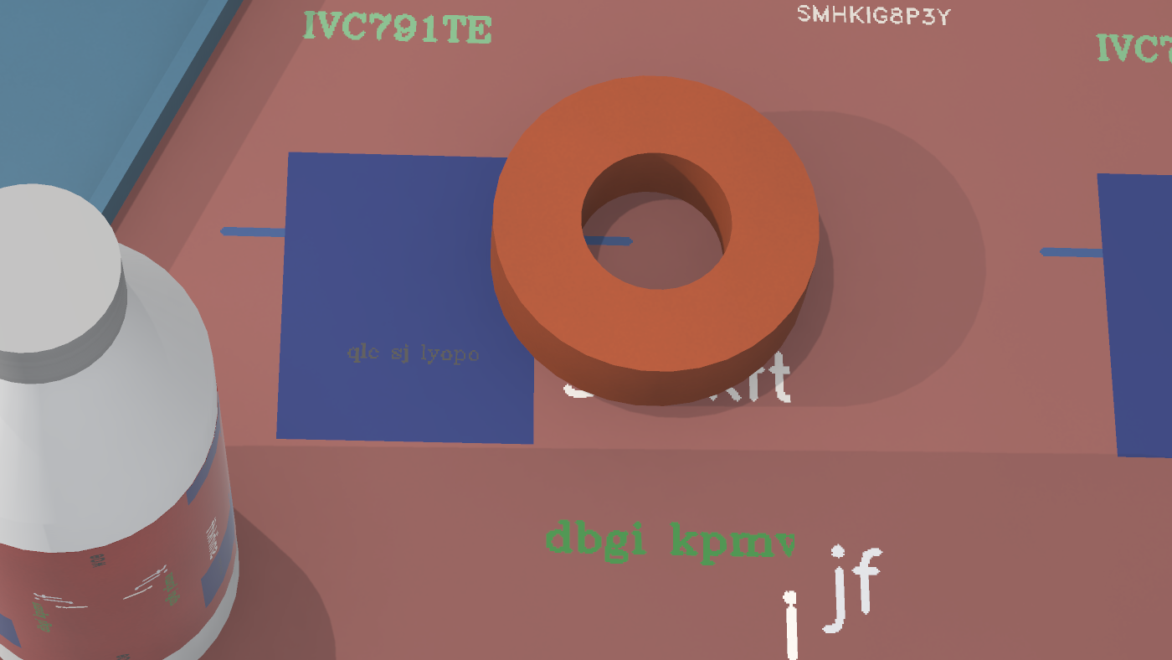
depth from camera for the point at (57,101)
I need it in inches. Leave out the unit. 26.6
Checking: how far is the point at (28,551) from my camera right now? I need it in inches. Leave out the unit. 21.4
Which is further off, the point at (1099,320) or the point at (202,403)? point at (1099,320)
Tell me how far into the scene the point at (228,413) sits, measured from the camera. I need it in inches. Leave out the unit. 25.6
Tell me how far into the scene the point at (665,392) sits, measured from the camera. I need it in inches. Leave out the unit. 25.6
